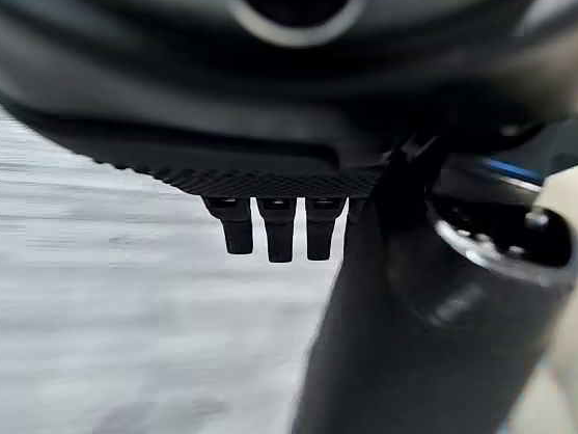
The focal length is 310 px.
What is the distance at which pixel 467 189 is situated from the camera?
2.54 inches

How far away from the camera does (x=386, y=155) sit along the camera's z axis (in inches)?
2.61

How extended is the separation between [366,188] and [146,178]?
0.599 meters

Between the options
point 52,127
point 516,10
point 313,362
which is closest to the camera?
point 516,10

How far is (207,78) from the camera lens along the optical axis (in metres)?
0.055

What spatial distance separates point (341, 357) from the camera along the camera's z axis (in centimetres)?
7.7

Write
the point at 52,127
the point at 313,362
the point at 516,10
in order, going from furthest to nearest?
the point at 313,362, the point at 52,127, the point at 516,10

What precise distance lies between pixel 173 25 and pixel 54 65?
2.2 centimetres

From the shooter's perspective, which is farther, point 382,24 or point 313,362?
point 313,362

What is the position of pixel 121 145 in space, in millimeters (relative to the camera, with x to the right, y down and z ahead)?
(-34, -15, 68)

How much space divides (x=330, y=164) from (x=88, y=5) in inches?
1.89

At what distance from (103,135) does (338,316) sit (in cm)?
6.7

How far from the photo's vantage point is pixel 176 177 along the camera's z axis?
81 millimetres

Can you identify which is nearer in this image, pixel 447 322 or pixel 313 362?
pixel 447 322

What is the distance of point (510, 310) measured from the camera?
5.6 centimetres

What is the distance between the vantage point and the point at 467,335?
0.060m

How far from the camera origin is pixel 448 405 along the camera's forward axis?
2.61 inches

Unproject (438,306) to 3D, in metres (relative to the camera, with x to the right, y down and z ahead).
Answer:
(0.030, 0.018, 0.060)

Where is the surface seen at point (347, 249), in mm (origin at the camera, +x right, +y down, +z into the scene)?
(16, 9, 83)

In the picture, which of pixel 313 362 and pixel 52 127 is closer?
pixel 52 127

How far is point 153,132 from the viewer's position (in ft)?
0.213

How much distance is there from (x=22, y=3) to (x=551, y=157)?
95 mm
